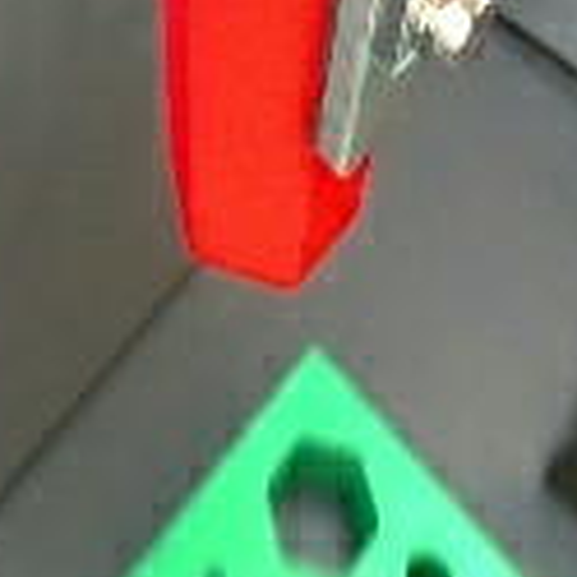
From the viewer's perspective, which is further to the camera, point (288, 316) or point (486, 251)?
point (486, 251)

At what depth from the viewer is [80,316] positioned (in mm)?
399

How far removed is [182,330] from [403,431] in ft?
0.438

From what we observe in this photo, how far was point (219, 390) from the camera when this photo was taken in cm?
42.0

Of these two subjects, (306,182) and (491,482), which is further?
(491,482)

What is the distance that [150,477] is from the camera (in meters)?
0.396

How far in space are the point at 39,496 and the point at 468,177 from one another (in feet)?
1.018

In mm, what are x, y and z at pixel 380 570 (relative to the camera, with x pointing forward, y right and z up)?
(340, 40, -93)

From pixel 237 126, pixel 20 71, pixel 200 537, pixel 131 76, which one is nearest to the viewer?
pixel 237 126

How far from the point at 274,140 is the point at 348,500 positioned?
273mm

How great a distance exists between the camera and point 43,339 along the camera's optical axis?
1.268 ft

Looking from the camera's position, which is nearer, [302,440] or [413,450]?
[302,440]

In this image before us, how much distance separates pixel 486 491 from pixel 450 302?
8.8 cm

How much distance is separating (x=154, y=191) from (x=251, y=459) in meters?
0.137

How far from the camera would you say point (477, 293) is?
1.515ft

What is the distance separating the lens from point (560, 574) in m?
0.399

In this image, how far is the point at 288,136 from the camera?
141 millimetres

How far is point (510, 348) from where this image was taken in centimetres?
44.9

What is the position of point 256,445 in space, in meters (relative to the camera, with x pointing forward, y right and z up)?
(0.357, -0.016, -0.056)

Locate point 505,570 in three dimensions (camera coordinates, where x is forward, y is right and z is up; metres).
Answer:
(0.345, 0.095, -0.093)

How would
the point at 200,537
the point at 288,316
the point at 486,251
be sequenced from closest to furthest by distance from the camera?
1. the point at 200,537
2. the point at 288,316
3. the point at 486,251

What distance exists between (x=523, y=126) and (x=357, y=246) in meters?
0.149

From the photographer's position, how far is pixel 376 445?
0.363 metres
